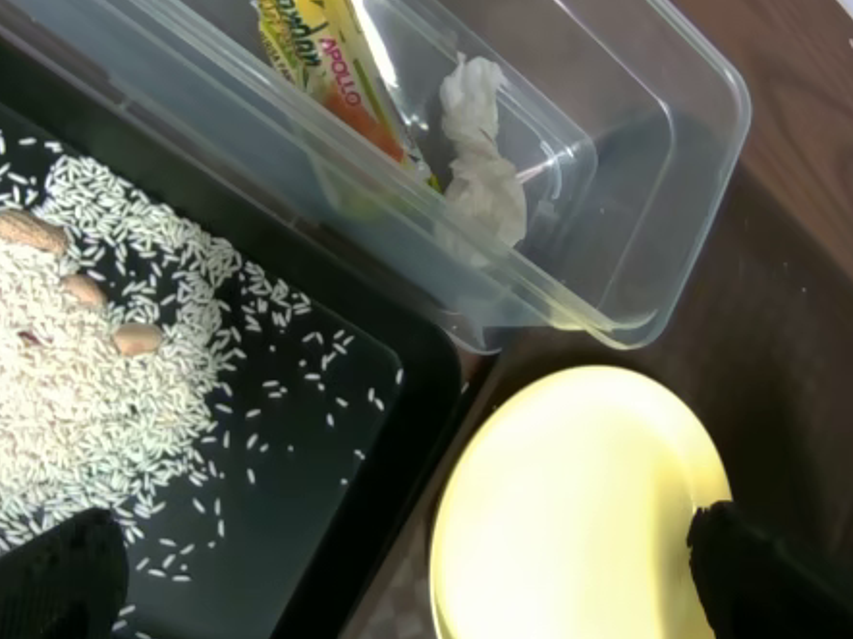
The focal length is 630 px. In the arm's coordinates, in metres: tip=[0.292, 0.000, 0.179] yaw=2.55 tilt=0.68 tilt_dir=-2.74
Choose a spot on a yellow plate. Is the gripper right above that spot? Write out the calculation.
Yellow plate: at (585, 477)
Spot straight below the gripper: (221, 435)
Error right in the image ≈ 0.188 m
Error up in the image ≈ -0.028 m
Image right, in the arm's axes = (cos(yaw), sin(yaw)) = (cos(2.55), sin(2.55)) = (-0.830, 0.558)
Image up, in the arm's axes = (-sin(yaw), cos(yaw)) = (-0.558, -0.830)
Move = error right × image right + error up × image up = 0.188 × (-0.830, 0.558) + (-0.028) × (-0.558, -0.830) = (-0.140, 0.128) m
Goal = tip + move = (0.292, 0.000) + (-0.140, 0.128) = (0.152, 0.128) m
Length of the move = √((-0.140)² + 0.128²) = 0.190 m
Lined up (within 0.02 m)? 0.190 ≥ 0.02, so no
